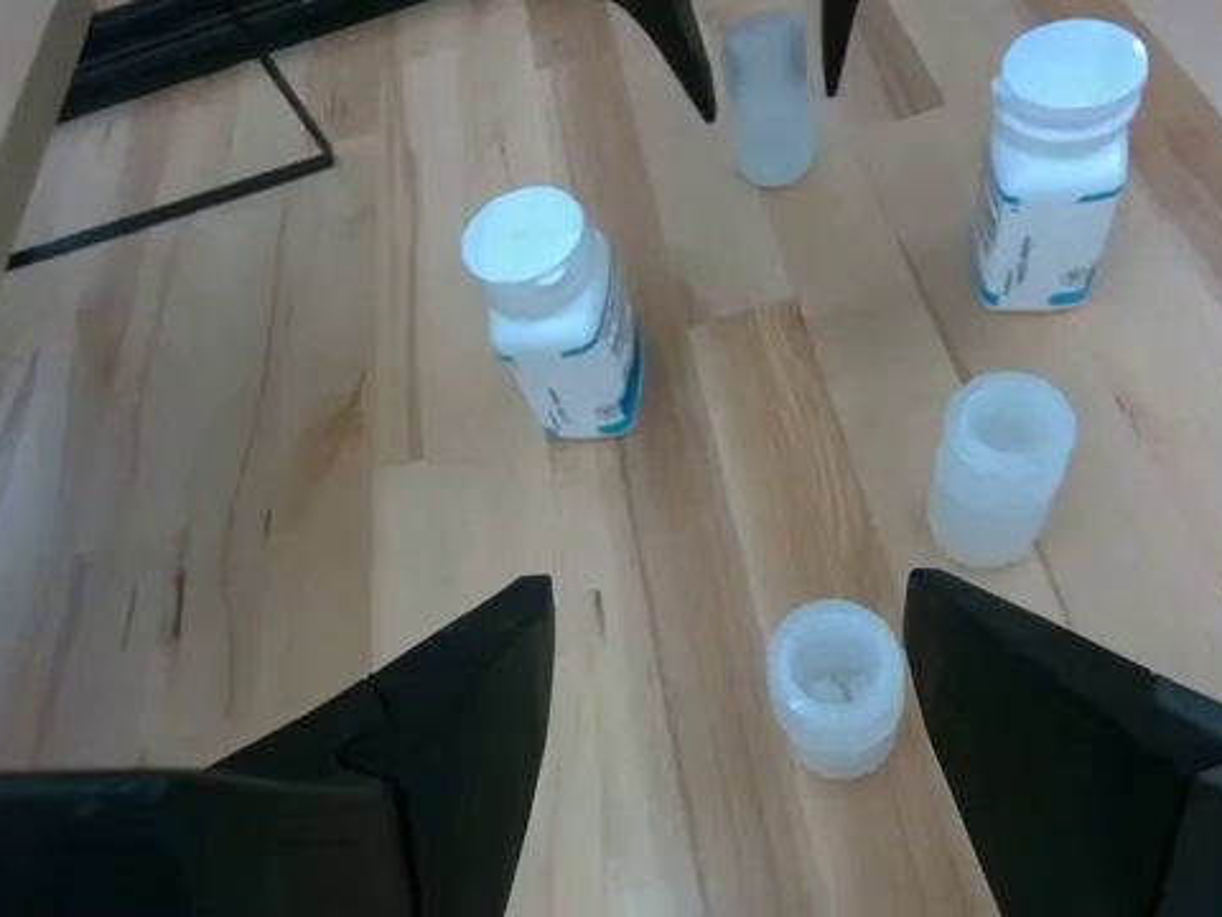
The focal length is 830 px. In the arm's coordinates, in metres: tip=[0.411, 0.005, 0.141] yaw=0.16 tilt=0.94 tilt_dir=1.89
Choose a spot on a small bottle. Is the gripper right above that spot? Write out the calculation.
Small bottle: at (838, 681)
Going straight down, the gripper lands at: (806, 813)
Error right in the picture ≈ 0.013 m
Error up in the picture ≈ 0.018 m
Picture right, in the arm's axes = (cos(yaw), sin(yaw)) = (cos(0.16), sin(0.16)) = (0.987, 0.159)
Picture up, in the arm's axes = (-sin(yaw), cos(yaw)) = (-0.159, 0.987)
Move = error right × picture right + error up × picture up = 0.013 × (0.987, 0.159) + 0.018 × (-0.159, 0.987) = (0.010, 0.020) m
Target = tip + move = (0.411, 0.005) + (0.010, 0.020) = (0.421, 0.025) m
Length of the move = √(0.010² + 0.020²) = 0.022 m
Lined up (within 0.02 m)? 0.022 ≥ 0.02, so no
